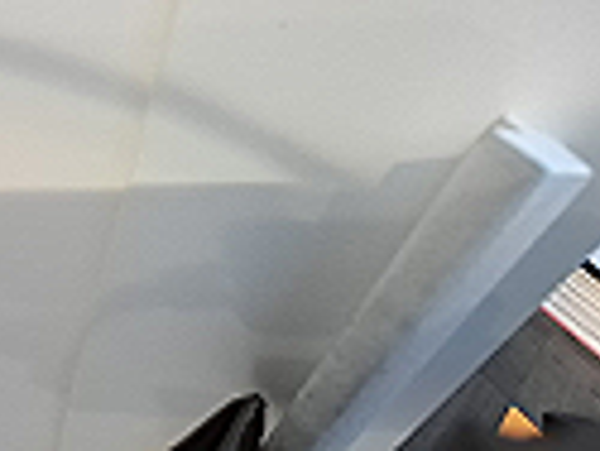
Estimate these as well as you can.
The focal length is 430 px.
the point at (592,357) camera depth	2.18 m.
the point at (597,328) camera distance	2.44 m.
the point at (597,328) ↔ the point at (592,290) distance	0.50 m.
